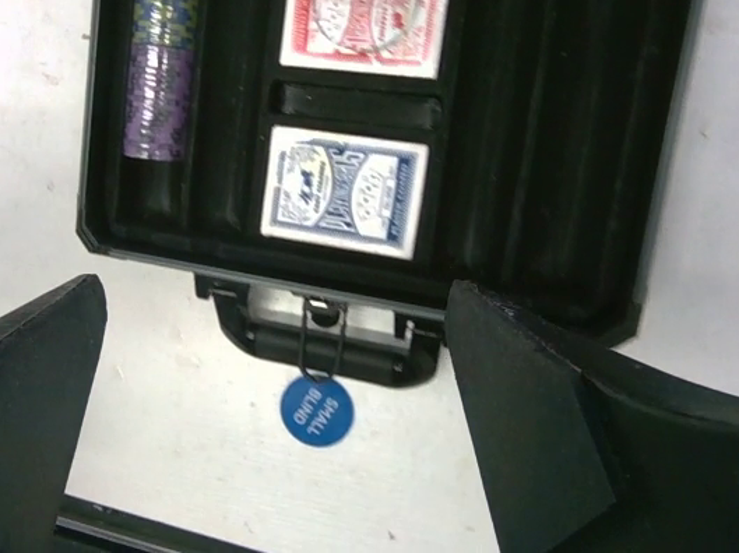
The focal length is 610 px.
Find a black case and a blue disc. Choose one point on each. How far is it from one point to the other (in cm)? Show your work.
Black case: at (539, 119), depth ≈ 31.8 cm
Blue disc: at (317, 402), depth ≈ 39.5 cm
Difference across the image ≈ 20.6 cm
Depth difference = 39.5 − 31.8 = 7.7 cm
Total distance = √(difference across the image² + depth difference²) = √(20.6² + 7.7²) = 22.0 cm
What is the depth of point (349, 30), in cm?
34.2
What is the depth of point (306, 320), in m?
0.37
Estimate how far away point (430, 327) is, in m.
0.33
